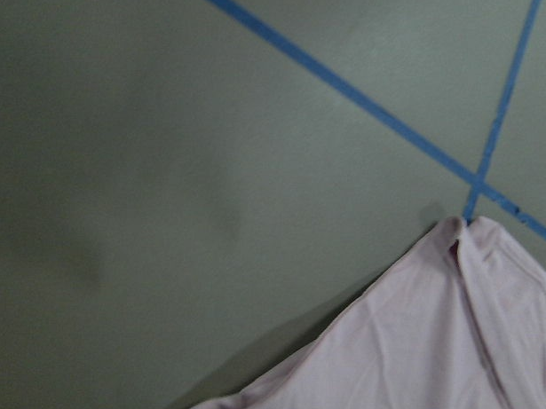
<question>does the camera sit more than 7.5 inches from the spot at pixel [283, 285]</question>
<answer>Yes</answer>
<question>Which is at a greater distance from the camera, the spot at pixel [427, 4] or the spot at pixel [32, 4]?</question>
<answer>The spot at pixel [427, 4]</answer>
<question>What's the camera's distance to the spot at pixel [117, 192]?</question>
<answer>8.4 inches</answer>
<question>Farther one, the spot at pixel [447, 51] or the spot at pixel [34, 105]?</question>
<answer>The spot at pixel [447, 51]</answer>
